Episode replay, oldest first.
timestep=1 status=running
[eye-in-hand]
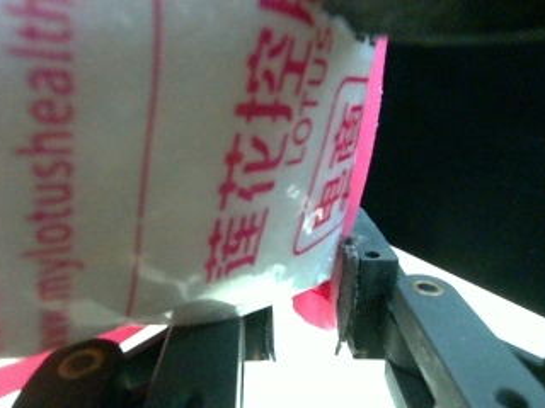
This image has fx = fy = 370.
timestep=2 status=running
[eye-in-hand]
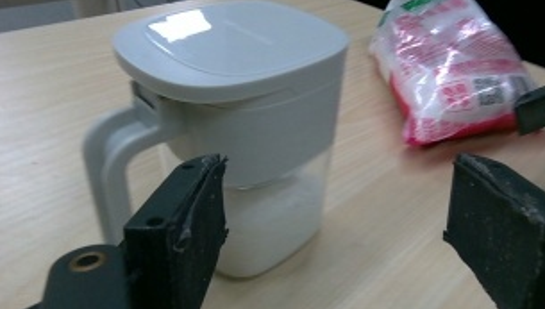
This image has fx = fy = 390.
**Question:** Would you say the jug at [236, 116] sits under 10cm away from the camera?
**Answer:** No

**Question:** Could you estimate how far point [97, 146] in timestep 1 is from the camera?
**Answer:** 4.2cm

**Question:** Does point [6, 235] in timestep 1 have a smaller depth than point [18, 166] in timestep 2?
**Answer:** Yes

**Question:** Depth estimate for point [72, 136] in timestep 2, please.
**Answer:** 43.0cm

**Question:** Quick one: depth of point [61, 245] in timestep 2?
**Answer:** 29.5cm

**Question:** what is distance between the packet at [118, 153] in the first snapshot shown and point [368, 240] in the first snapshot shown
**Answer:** 5.8cm

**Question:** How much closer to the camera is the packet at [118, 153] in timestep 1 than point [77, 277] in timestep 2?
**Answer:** 2.2cm

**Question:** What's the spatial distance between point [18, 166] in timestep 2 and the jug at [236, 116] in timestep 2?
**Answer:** 32.9cm

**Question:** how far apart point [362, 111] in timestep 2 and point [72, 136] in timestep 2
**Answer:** 30.4cm

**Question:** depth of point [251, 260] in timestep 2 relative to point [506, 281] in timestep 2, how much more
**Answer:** 15.5cm

